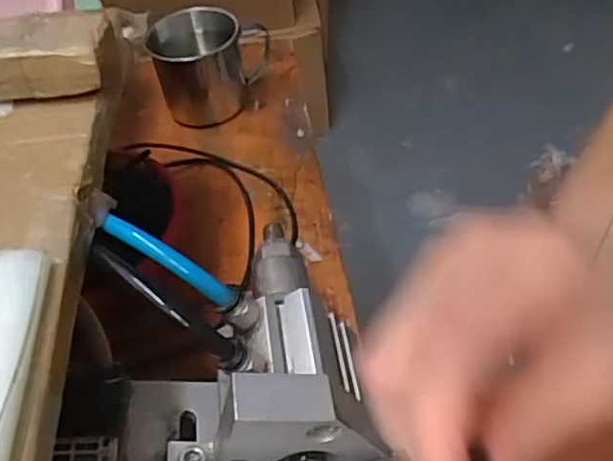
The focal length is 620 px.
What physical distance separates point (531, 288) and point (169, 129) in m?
0.401

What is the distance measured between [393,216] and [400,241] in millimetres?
61

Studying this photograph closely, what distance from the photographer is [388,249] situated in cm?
146.4

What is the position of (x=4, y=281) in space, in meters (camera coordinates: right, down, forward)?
(-0.102, 0.017, 0.203)

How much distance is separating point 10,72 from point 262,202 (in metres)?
0.201

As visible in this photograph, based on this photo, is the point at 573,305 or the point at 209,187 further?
the point at 209,187

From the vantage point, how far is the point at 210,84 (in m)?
0.502

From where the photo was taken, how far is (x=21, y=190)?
0.248 metres

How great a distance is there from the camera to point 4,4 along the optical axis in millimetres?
556

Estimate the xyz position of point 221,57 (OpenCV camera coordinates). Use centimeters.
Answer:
(-6.7, -13.6, 48.7)

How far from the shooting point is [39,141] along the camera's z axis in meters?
0.271

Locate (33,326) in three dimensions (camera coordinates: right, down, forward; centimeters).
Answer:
(-8.8, 3.1, 19.5)

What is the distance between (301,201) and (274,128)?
3.85 inches

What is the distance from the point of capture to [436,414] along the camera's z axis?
0.486 feet

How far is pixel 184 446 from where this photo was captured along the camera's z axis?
0.256m

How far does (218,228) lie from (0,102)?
7.01 inches

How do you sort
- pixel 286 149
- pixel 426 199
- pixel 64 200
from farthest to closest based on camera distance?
pixel 426 199 → pixel 286 149 → pixel 64 200

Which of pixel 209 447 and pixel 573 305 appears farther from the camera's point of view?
pixel 209 447

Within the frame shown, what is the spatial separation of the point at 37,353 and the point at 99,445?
0.066 m

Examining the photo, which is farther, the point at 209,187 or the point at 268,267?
the point at 209,187

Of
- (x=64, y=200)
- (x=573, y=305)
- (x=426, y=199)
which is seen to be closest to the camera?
(x=573, y=305)

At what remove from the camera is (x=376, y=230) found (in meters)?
1.457

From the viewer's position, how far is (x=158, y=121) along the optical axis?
1.704 feet
